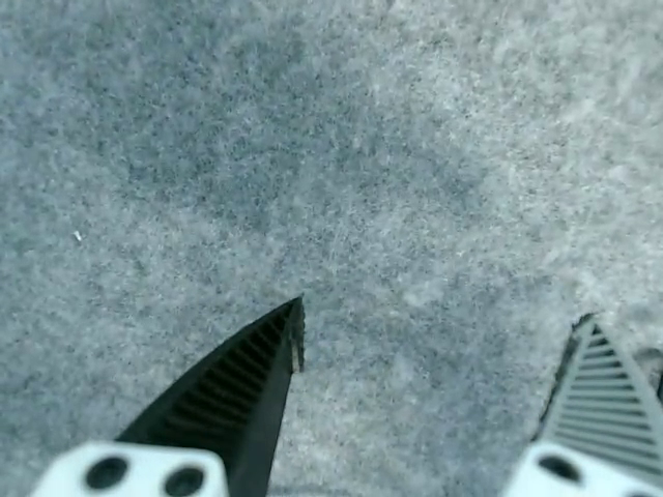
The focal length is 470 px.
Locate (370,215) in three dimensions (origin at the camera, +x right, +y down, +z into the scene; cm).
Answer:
(1.4, -1.4, 17.6)

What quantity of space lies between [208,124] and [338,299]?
0.089 meters

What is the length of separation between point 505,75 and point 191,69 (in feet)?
0.405

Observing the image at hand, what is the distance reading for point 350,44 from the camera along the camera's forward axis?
0.181 meters

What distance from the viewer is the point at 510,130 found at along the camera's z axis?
0.167 m

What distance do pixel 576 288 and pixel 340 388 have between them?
90 mm

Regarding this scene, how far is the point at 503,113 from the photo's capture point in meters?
0.168

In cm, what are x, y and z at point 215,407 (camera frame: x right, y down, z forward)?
(-2.3, 3.0, 9.1)

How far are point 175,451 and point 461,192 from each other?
0.427 ft

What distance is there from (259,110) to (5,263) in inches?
5.23

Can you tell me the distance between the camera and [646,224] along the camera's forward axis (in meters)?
0.156

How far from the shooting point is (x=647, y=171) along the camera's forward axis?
157mm

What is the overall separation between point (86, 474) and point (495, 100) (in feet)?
0.535

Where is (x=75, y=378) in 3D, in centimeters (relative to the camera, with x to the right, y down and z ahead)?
(-10.8, 5.3, 19.8)

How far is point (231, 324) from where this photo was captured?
0.605 feet

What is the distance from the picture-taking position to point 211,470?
0.073 meters

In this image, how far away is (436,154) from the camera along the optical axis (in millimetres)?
172

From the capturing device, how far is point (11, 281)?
20.7 centimetres
